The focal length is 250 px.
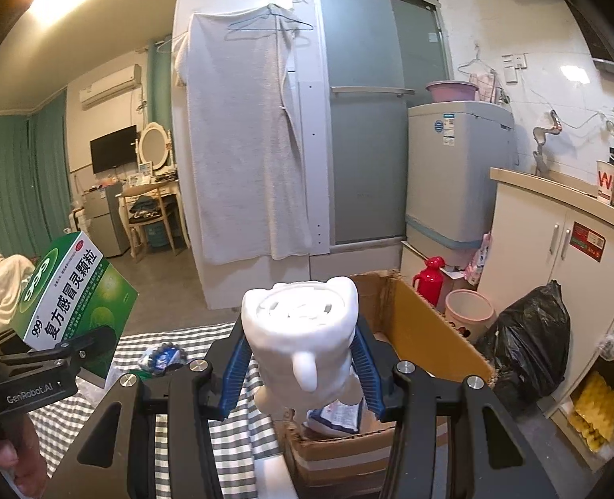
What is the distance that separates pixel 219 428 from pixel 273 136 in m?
1.081

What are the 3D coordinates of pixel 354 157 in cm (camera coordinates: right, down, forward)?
(25.4, -49.1, 123.5)

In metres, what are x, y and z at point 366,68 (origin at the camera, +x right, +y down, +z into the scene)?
(0.327, -0.992, 1.054)

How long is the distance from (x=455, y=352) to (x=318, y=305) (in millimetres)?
278

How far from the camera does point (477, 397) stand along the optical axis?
53 mm

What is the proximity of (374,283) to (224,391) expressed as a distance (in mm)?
386

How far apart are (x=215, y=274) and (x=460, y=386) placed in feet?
4.327

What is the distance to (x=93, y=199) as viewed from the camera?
1932mm

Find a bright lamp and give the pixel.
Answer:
(59, 2)

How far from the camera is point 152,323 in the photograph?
1.224 metres

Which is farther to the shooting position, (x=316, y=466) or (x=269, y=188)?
(x=269, y=188)

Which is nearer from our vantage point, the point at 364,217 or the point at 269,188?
the point at 269,188

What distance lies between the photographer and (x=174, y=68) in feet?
2.571

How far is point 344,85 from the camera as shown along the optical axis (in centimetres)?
107.7

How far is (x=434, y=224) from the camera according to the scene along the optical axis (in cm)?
110.3

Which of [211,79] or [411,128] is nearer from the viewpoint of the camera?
[211,79]

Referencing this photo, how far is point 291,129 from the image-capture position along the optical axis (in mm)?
1032

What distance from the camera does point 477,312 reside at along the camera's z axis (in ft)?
2.919
